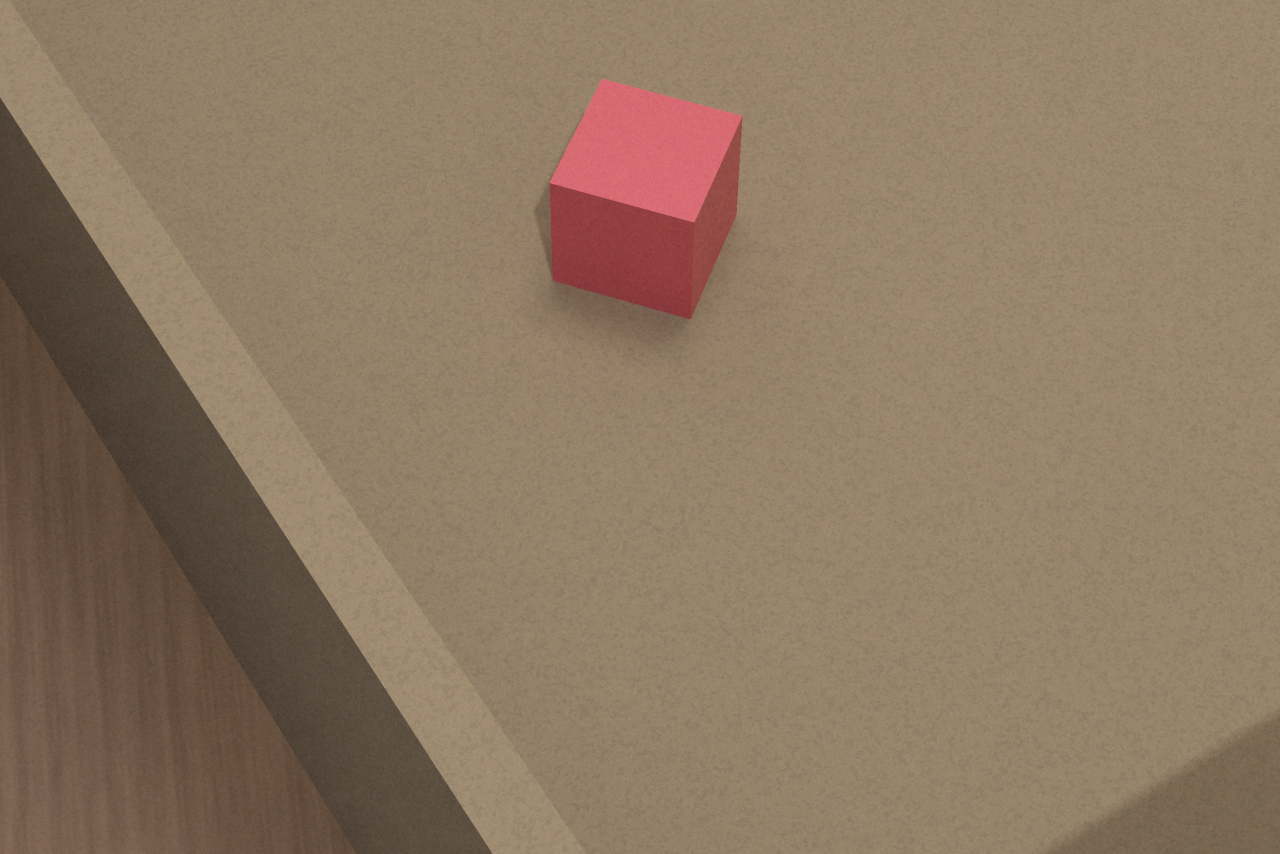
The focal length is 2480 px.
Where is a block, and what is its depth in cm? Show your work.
Position in the image: (645, 198)
Edges: (615, 297), (671, 97)
Size in pixels = sqrt((671 - 615)^2 + (297 - 97)^2) = 208 px
Actual size ≈ 3.3 cm
Depth = focal length * actual size / size in pixels = 2480 * 3.3 / 208 = 39.3 cm
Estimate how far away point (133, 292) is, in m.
0.31
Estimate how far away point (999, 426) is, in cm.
38.9
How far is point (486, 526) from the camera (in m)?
0.38
